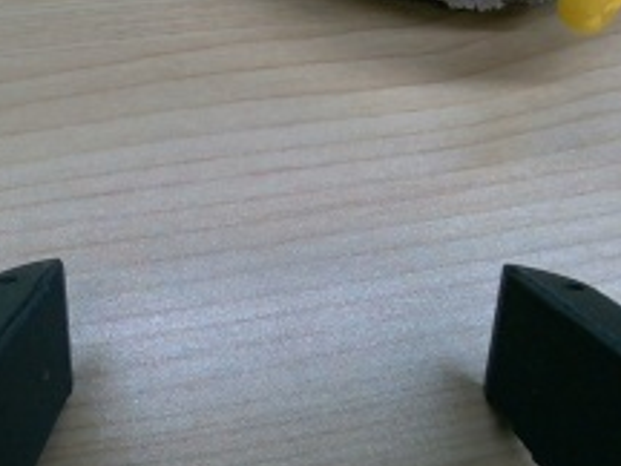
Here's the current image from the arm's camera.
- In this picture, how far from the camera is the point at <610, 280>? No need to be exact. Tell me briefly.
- The depth is 128 mm.
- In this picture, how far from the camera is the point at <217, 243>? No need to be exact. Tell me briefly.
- The depth is 120 mm.
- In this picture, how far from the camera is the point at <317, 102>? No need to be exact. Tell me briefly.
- The depth is 142 mm.
